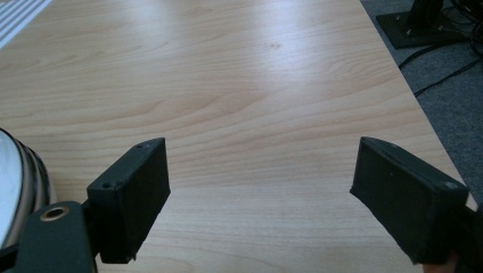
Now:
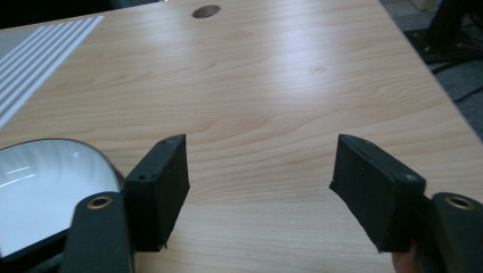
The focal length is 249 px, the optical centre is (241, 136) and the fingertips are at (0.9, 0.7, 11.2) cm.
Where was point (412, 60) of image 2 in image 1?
[370, 35]
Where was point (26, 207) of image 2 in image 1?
out of view
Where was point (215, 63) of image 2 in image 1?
[169, 41]
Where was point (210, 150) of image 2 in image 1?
[151, 133]
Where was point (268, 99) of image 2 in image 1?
[218, 78]
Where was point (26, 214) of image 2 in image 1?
out of view
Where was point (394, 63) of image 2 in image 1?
[351, 38]
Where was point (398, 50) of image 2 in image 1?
[356, 25]
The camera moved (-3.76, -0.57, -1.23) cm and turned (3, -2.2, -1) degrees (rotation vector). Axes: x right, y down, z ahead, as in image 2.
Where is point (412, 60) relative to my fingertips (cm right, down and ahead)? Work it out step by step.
Same point in image 1: (370, 35)
Lens distortion: small
Corrected for the turn = (370, 35) rotated by (-3, 2.2, 1) degrees = (381, 50)
Disparity in x = 381 - 412 = -31 px
Pixels from centre = 381 - 241 = 140 px
Depth = (focal length · move right - pixels from centre · move ahead) / disparity = (249 · (-3.76) - 140 · (-1.23)) / (-31) = (-936.24 - (-172.2)) / (-31) = -764.04 / (-31) = 24.6 cm
Right of the camera ≈ 17.2 cm
Down from the camera ≈ -7.6 cm
From the fingertips = (right, down, depth) - fingertips = (17.2, -7.6, 24.6) - (0.9, 0.7, 11.2) = (16.3, -8.3, 13.4) cm
Between the fingers? no
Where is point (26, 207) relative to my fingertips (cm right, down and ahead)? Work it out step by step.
Same point in image 1: out of view, so can't triangulate
Estimated depth ≈ 18.1 cm
Right of the camera ≈ -15.8 cm
Down from the camera ≈ 5.3 cm
From the fingertips = (right, down, depth) - fingertips = (-15.8, 5.3, 18.1) - (0.9, 0.7, 11.2) = (-16.7, 4.6, 6.9) cm
Between the fingers? no
